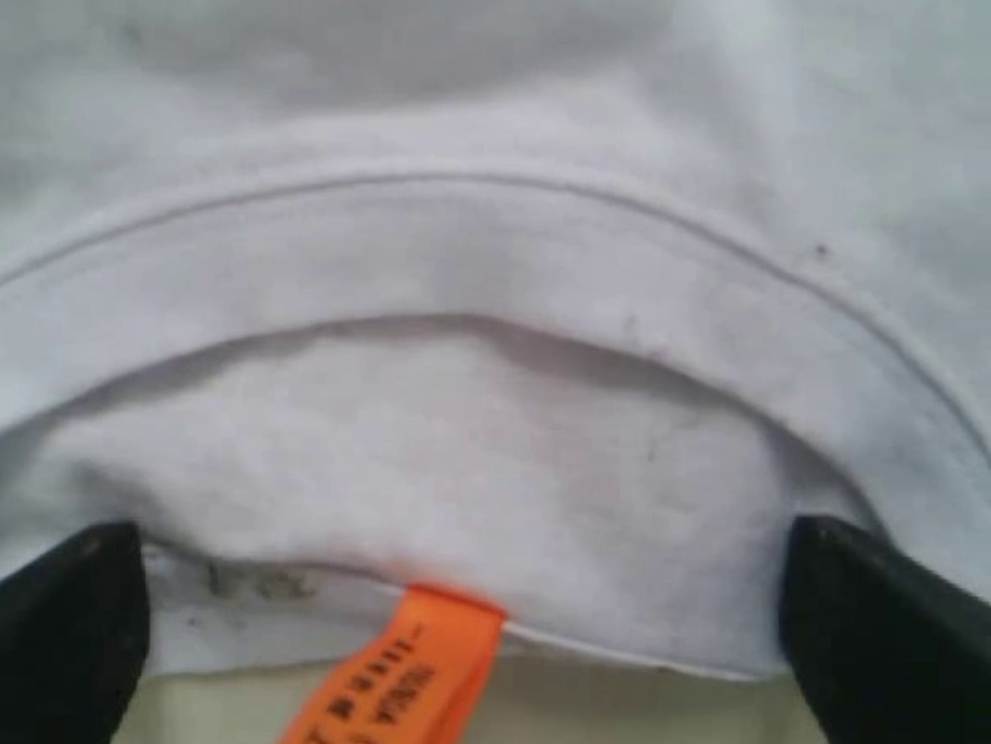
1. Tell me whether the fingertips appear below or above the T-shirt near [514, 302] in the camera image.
below
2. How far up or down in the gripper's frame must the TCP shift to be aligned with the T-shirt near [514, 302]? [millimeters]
41 millimeters up
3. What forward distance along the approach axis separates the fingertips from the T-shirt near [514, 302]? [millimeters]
5 millimeters
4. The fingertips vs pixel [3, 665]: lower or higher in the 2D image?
higher
